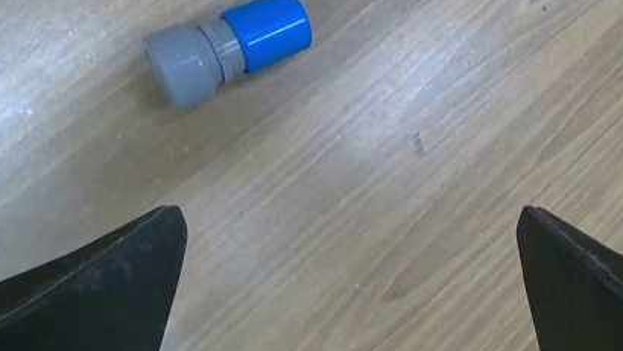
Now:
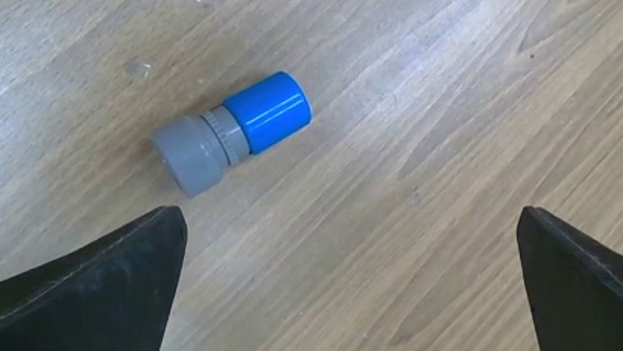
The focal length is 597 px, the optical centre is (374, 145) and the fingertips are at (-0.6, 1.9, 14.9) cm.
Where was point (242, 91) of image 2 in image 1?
[242, 6]
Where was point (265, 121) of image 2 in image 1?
[265, 38]
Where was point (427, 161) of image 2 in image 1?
[431, 106]
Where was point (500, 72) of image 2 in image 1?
[511, 21]
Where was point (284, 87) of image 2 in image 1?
[287, 6]
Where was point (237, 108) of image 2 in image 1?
[237, 22]
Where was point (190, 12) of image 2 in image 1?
out of view
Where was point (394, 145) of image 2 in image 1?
[398, 85]
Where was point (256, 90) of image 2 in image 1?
[257, 6]
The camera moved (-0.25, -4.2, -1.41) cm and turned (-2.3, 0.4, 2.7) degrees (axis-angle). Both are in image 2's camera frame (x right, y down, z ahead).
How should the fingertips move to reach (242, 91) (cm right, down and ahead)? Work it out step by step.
Match in image 1: (242, 6)
Lens distortion: small
With the camera's turn undone = (242, 6) rotated by (2.3, -0.4, -2.7) degrees = (229, -13)
Parallax in y = -13 − 91 = -104 px
Pixels from centre = -13 − 145 = -158 px
Depth = (focal length × move down − pixels from centre × move ahead) / parallax = (597 × (-4.2) − (-158) × (-1.41)) / (-104) = (-2507.4 − 222.78) / (-104) = -2730.18 / (-104) = 26.3 cm
Right of the camera = (x − centre x) × depth / focal length = (242 − 374) × 26.3 / 597 = -5.8 cm
Down from the camera = (y − centre y) × depth / focal length = (91 − 145) × 26.3 / 597 = -2.4 cm
Offset = (right, down, depth) − fingertips = (-5.8, -2.4, 26.3) − (-0.6, 1.9, 14.9) = (-5.2, -4.3, 11.4) cm
Would the fingertips close on that exact spot? no
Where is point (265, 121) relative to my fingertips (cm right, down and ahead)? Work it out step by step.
Match in image 1: (265, 38)
Lens distortion: small
With the camera's turn undone = (265, 38) rotated by (2.3, -0.4, -2.7) degrees = (254, 18)
Parallax in y = 18 − 121 = -103 px
Pixels from centre = 18 − 145 = -127 px
Depth = (focal length × move down − pixels from centre × move ahead) / parallax = (597 × (-4.2) − (-127) × (-1.41)) / (-103) = (-2507.4 − 179.07) / (-103) = -2686.47 / (-103) = 26.1 cm
Right of the camera = (x − centre x) × depth / focal length = (265 − 374) × 26.1 / 597 = -4.8 cm
Down from the camera = (y − centre y) × depth / focal length = (121 − 145) × 26.1 / 597 = -1.0 cm
Offset = (right, down, depth) − fingertips = (-4.8, -1.0, 26.1) − (-0.6, 1.9, 14.9) = (-4.2, -2.9, 11.2) cm
Would the fingertips close on that exact spot? no
